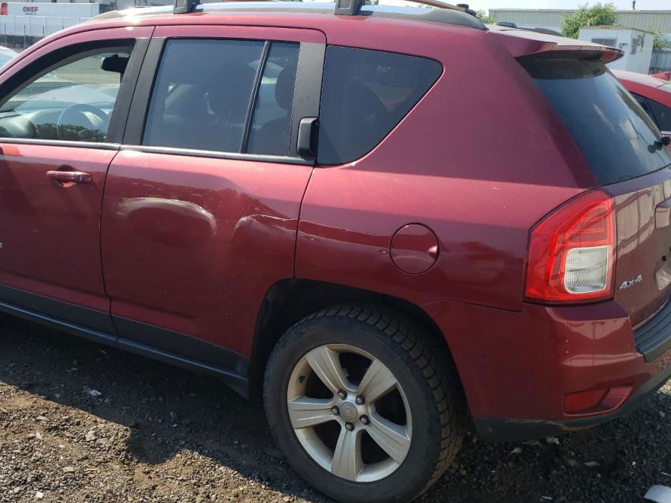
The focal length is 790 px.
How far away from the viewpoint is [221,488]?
10.5ft

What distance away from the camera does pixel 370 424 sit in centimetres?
299

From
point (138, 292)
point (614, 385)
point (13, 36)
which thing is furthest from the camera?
point (13, 36)

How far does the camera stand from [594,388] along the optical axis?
8.89ft

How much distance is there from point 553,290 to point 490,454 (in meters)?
1.25

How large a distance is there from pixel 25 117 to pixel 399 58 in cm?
204

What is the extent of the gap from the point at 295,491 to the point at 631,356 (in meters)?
1.40

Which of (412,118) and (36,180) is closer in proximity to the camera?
(412,118)

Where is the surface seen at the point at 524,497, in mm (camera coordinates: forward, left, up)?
(3278, -772, -1005)

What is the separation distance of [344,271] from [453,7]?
1562 millimetres

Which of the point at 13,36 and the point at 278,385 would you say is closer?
the point at 278,385

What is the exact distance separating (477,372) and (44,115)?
2479mm

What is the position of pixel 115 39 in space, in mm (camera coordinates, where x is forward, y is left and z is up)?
(3669, 1024, 991)

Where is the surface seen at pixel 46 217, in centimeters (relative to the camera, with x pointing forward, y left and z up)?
(367, 136, 16)

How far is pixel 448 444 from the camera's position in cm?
288

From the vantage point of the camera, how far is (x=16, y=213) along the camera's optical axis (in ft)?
12.4

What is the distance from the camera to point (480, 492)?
10.8ft

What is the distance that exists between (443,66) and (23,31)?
4364 centimetres

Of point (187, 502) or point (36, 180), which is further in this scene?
point (36, 180)

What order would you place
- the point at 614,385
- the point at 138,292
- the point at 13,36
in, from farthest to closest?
1. the point at 13,36
2. the point at 138,292
3. the point at 614,385

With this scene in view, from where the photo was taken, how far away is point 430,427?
2.83 meters

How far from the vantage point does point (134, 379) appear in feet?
13.6

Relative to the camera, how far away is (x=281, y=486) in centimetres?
325
